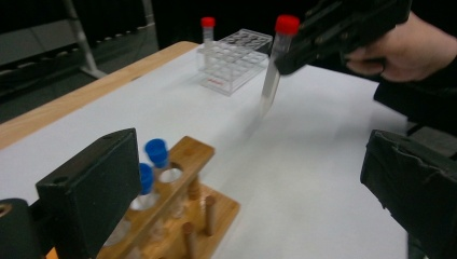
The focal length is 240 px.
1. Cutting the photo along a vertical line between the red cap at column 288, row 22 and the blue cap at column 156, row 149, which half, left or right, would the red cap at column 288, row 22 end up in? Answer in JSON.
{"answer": "right"}
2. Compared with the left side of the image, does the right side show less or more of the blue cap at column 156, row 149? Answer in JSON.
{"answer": "less"}
